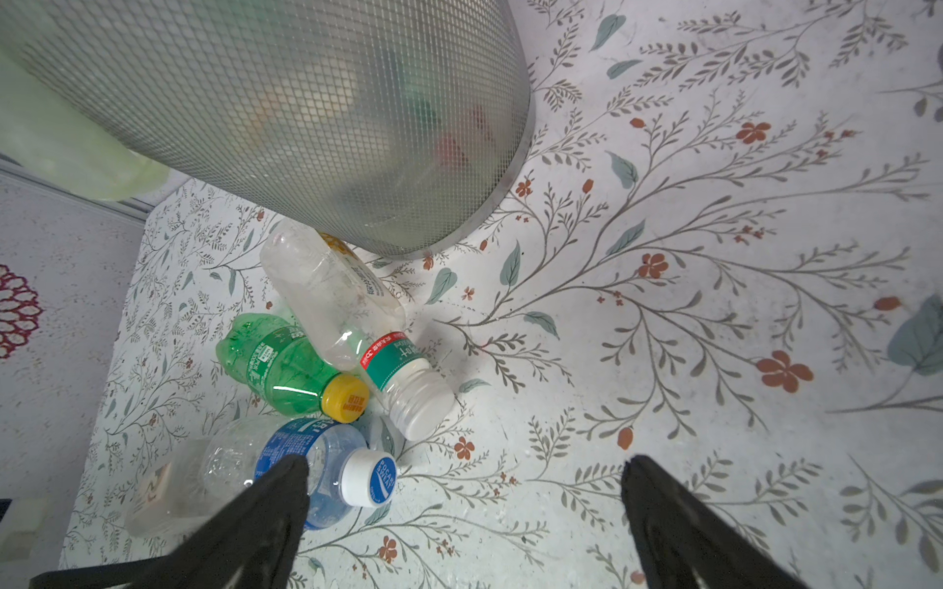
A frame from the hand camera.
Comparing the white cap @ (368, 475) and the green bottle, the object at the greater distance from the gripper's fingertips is the green bottle.
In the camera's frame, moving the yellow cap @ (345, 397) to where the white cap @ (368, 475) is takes 2.6 cm to the right, 3.5 cm down and 3.1 cm back.
